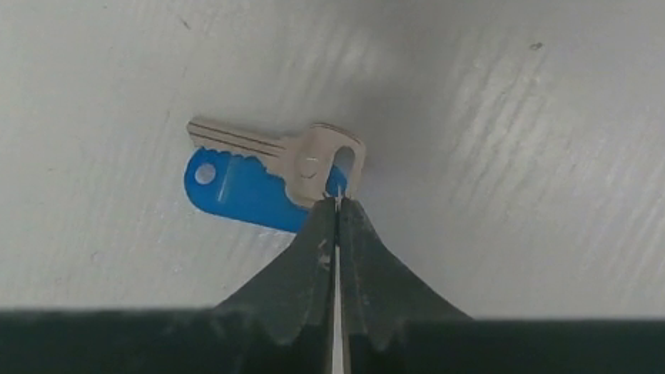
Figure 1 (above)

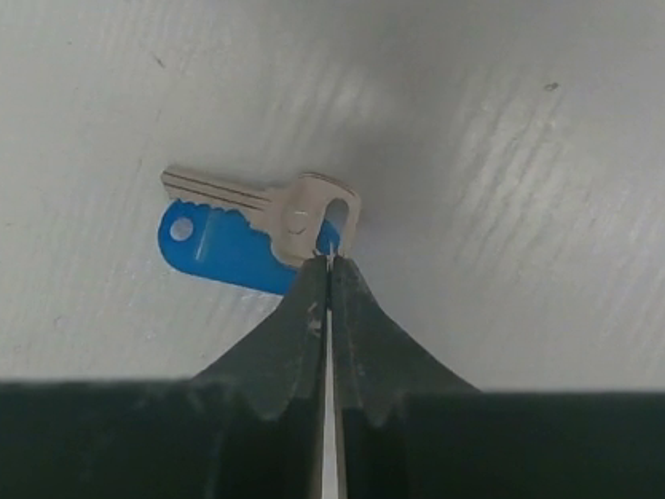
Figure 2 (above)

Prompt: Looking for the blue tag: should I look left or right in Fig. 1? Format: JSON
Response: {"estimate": "left"}

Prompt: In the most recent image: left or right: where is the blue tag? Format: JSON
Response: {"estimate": "left"}

